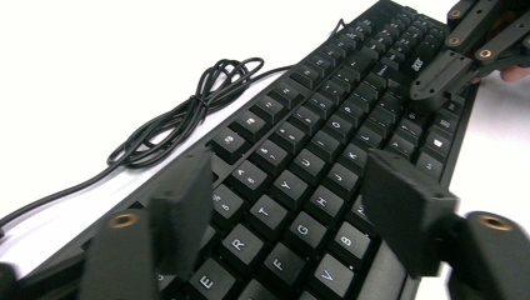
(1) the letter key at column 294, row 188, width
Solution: 1.5 centimeters
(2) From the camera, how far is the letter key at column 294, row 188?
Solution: 13.7 centimeters
